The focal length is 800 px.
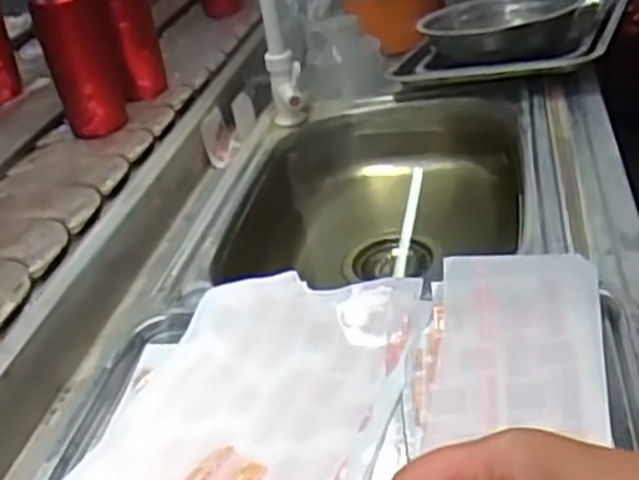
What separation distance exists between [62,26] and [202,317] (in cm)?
49.6

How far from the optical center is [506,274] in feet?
1.92

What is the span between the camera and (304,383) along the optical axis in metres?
0.56

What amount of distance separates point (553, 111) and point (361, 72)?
24.9 cm

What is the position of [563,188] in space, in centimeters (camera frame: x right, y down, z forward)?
(22.7, -4.8, 74.7)

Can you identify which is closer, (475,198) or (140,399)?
(140,399)

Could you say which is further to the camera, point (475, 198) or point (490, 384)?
point (475, 198)

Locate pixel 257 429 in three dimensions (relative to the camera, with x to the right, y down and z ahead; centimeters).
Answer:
(-4.1, 12.5, 53.1)

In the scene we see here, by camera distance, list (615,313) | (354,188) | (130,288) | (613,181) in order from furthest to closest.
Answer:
(354,188)
(130,288)
(613,181)
(615,313)

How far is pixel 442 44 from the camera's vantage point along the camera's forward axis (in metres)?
0.95

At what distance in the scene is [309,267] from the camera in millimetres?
878

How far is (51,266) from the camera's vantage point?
0.73m

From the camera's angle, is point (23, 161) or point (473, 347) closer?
point (473, 347)

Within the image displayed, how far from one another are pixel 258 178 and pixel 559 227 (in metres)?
0.36

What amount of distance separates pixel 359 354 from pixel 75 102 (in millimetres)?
595

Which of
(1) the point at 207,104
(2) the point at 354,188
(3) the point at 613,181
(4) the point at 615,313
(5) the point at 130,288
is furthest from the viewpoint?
(1) the point at 207,104

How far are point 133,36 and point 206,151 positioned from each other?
19.4 cm

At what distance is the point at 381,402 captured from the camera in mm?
536

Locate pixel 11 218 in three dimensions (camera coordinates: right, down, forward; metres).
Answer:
(-0.325, -0.022, 0.833)

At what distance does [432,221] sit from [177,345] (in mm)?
423

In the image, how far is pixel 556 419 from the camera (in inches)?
18.65

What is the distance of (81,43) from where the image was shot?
95.8cm

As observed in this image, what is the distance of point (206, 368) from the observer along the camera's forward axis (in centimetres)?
58.8
